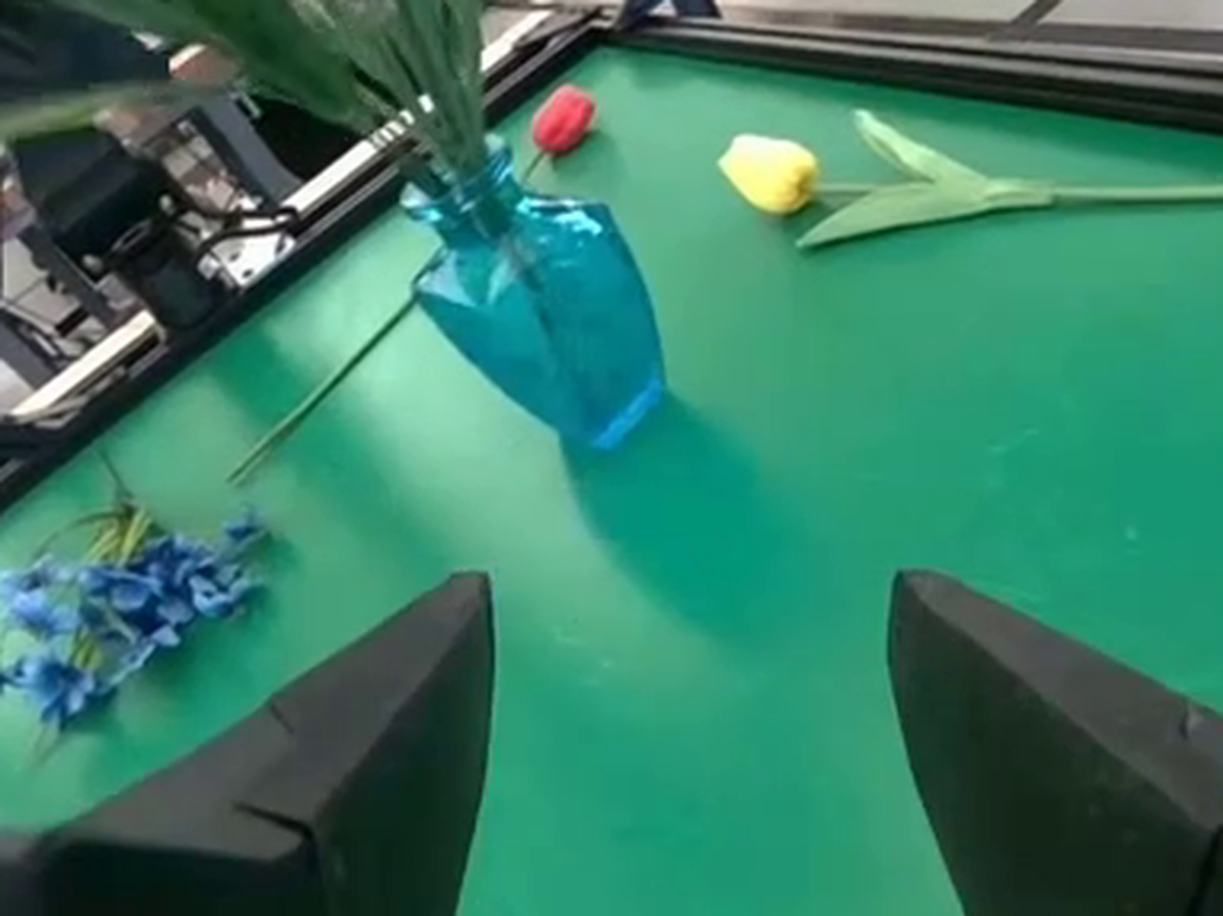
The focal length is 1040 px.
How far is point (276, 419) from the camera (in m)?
0.61
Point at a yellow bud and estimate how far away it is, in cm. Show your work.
Position in the image: (771, 164)
Edges: (719, 167), (816, 183)
Span in pixels = sqrt((816 - 719)^2 + (183 - 167)^2) = 98 px
True span: about 4.8 cm
Depth = focal length * true span / span in pixels = 1040 * 4.8 / 98 = 50.9 cm
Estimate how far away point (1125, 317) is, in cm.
34.9
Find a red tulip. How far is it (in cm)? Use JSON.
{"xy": [563, 116], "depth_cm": 66.7}
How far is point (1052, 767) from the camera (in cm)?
7.6
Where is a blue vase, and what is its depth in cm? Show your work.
Position in the image: (528, 288)
Edges: (470, 357), (610, 217)
Span in pixels = sqrt((610 - 470)^2 + (357 - 217)^2) = 198 px
True span: about 7.7 cm
Depth = focal length * true span / span in pixels = 1040 * 7.7 / 198 = 40.4 cm
